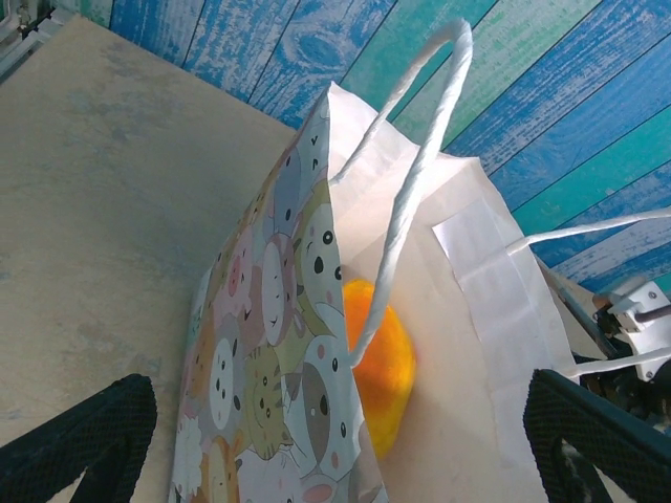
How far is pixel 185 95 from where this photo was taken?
51.3 cm

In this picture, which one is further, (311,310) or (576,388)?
(311,310)

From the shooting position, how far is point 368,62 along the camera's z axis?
529 millimetres

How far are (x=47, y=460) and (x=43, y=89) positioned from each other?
0.475 m

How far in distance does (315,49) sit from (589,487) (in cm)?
54.3

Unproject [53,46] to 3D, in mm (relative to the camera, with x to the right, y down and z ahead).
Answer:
(-311, -225, 443)

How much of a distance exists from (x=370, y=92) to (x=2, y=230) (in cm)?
44.3

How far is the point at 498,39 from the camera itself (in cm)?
49.4

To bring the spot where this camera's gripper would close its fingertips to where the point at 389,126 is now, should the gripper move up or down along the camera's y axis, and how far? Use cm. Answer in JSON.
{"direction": "up", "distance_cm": 9.9}

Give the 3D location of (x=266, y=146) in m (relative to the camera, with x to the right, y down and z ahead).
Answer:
(-0.094, -0.141, 0.546)

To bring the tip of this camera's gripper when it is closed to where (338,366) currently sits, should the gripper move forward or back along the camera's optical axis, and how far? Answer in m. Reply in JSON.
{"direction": "forward", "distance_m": 0.043}

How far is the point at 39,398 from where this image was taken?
0.296m

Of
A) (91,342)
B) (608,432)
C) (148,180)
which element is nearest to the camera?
(608,432)

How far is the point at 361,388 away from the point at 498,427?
84mm

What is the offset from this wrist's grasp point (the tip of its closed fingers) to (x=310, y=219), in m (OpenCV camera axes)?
(-0.012, -0.047, 0.076)

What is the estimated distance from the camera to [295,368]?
167 mm

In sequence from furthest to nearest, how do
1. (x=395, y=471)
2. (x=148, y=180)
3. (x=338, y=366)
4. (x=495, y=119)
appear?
(x=495, y=119)
(x=148, y=180)
(x=395, y=471)
(x=338, y=366)

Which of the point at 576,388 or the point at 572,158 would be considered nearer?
the point at 576,388

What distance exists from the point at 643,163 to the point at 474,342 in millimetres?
562

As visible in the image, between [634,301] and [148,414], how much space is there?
0.381 m

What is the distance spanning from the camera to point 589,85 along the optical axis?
1.738 ft

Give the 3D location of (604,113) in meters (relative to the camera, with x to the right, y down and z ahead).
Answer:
(0.369, -0.191, 0.560)

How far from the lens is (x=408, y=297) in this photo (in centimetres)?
30.2

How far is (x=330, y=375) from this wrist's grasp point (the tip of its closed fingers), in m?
0.048

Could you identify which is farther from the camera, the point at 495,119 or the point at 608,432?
the point at 495,119

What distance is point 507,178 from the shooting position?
2.172ft

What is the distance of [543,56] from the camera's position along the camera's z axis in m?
0.506
